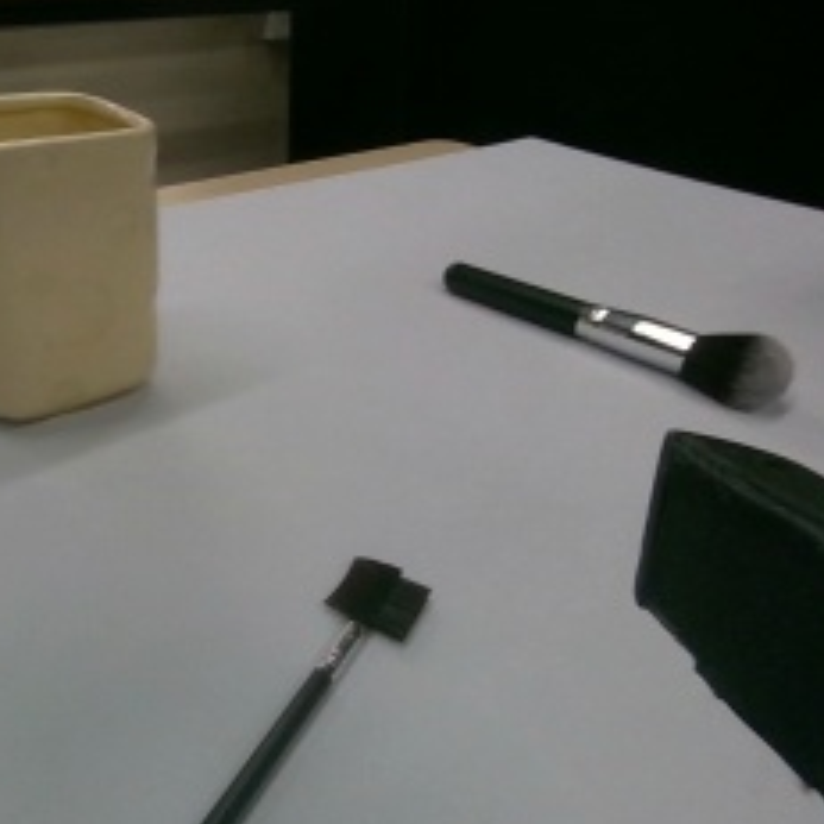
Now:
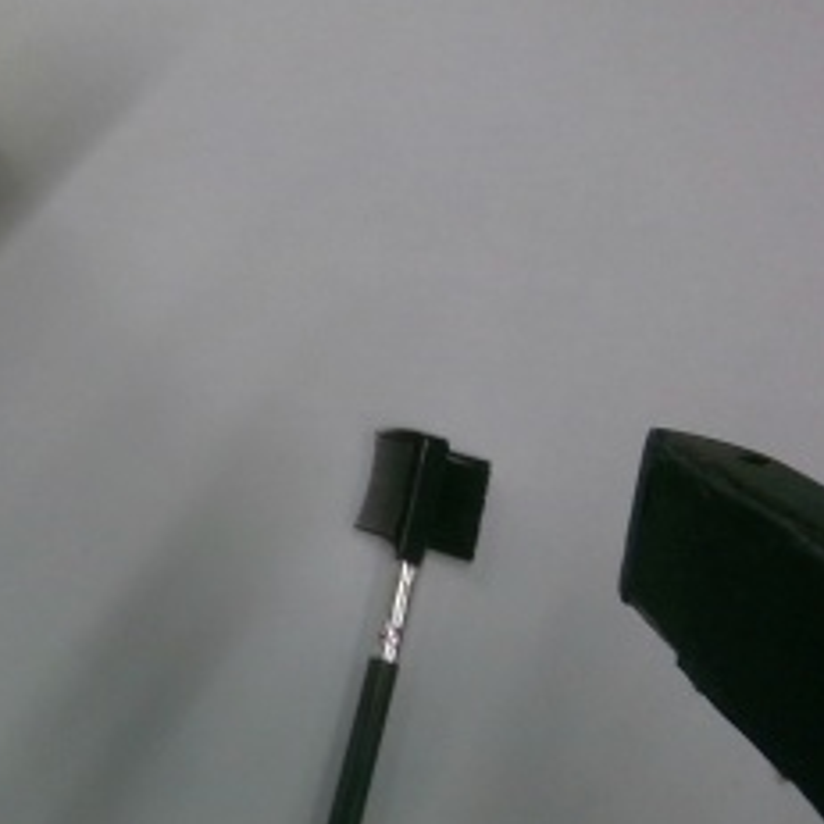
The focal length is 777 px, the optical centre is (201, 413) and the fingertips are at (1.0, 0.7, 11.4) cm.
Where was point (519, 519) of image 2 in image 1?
[447, 627]
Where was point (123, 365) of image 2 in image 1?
[197, 496]
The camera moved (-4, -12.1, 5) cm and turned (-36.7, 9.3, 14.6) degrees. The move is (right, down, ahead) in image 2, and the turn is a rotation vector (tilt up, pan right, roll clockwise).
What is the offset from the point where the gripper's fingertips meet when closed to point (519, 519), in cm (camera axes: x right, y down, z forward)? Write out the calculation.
Match in image 1: (447, 627)
Lens distortion: small
With the camera's turn undone = (447, 627) rotated by (36.7, -9.3, -14.6) degrees = (301, 60)
Disparity in y = 60 - 519 = -459 px
Pixels from centre = 60 - 413 = -353 px
Depth = (focal length * move down - pixels from centre * move ahead) / disparity = (777 * (-12.1) - (-353) * 5) / (-459) = (-9401.7 - (-1765)) / (-459) = -7636.7 / (-459) = 16.6 cm
Right of the camera = (x - centre x) * depth / focal length = (519 - 201) * 16.6 / 777 = 6.8 cm
Down from the camera = (y - centre y) * depth / focal length = (519 - 413) * 16.6 / 777 = 2.3 cm
Offset = (right, down, depth) - fingertips = (6.8, 2.3, 16.6) - (1.0, 0.7, 11.4) = (5.8, 1.6, 5.2) cm
Would closing now pinch that exact spot? no
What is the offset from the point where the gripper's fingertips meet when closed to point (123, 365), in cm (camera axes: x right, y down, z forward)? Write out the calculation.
Match in image 1: (197, 496)
Lens distortion: small
With the camera's turn undone = (197, 496) rotated by (36.7, -9.3, -14.6) degrees = (8, -27)
Disparity in y = -27 - 365 = -392 px
Pixels from centre = -27 - 413 = -440 px
Depth = (focal length * move down - pixels from centre * move ahead) / disparity = (777 * (-12.1) - (-440) * 5) / (-392) = (-9401.7 - (-2200)) / (-392) = -7201.7 / (-392) = 18.4 cm
Right of the camera = (x - centre x) * depth / focal length = (123 - 201) * 18.4 / 777 = -1.8 cm
Down from the camera = (y - centre y) * depth / focal length = (365 - 413) * 18.4 / 777 = -1.1 cm
Offset = (right, down, depth) - fingertips = (-1.8, -1.1, 18.4) - (1.0, 0.7, 11.4) = (-2.8, -1.8, 7.0) cm
Would closing now pinch that exact spot? no
